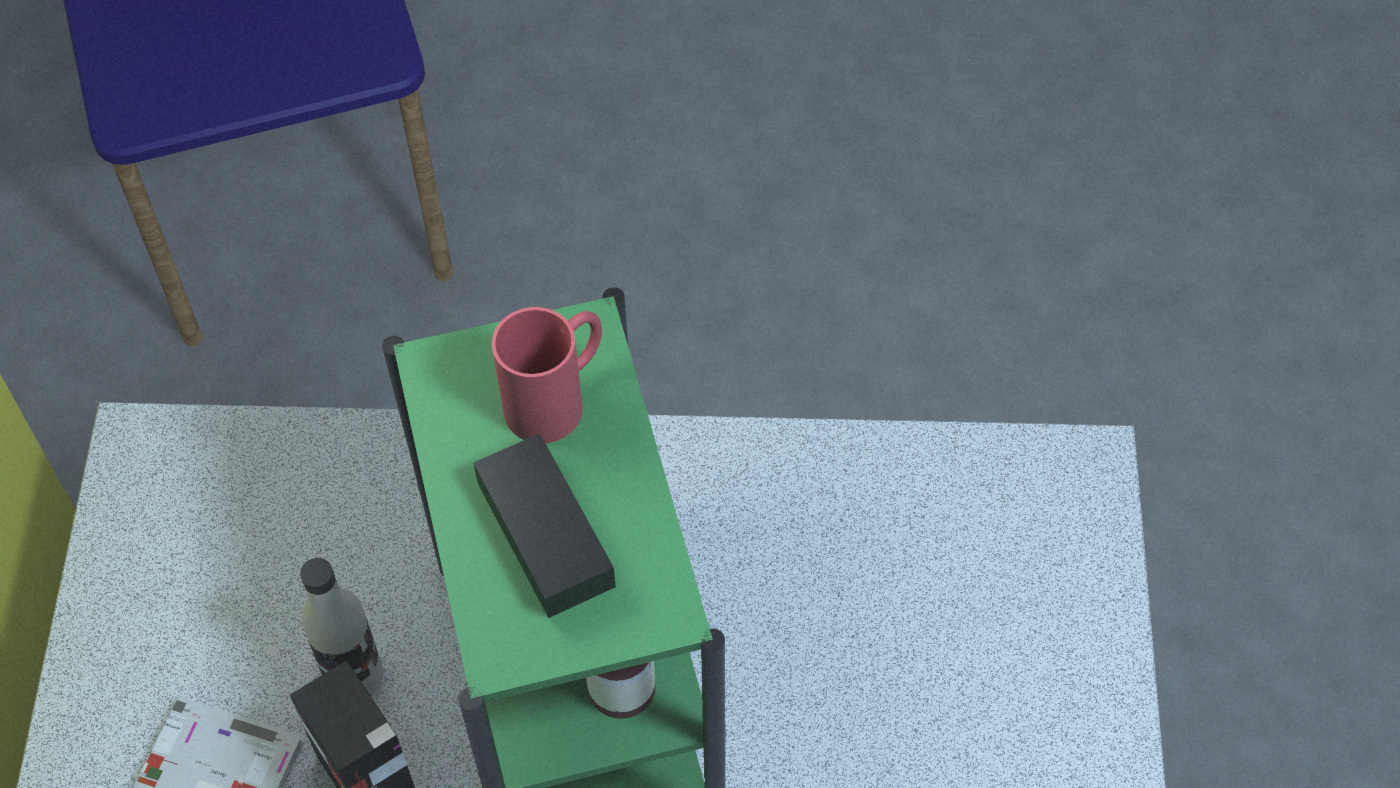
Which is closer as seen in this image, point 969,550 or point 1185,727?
point 969,550

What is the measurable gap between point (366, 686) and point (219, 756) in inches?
6.23

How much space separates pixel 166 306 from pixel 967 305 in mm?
1189

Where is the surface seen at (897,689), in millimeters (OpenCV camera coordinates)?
(200, 300, 2134)

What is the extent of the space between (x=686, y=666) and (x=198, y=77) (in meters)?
1.260

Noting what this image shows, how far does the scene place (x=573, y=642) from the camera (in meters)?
1.691

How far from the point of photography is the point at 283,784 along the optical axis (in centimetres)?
208.7

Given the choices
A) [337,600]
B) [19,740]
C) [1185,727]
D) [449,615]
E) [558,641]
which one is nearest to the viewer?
[558,641]

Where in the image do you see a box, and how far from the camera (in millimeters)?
(350,732), 1952 millimeters

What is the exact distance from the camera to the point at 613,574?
1.696 meters

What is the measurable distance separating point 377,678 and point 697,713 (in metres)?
0.407

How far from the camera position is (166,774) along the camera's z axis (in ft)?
6.817

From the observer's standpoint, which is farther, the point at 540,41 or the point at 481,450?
the point at 540,41

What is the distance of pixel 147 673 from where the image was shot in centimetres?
215.2

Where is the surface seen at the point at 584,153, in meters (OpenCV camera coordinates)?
(-0.179, -0.374, 3.271)

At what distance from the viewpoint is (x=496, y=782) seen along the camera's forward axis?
1.800 metres

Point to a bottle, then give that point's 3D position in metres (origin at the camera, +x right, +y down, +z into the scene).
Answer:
(338, 625), at (-0.344, 0.220, 2.004)

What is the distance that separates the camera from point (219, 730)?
6.895ft

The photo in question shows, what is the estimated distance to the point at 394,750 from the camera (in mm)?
1971
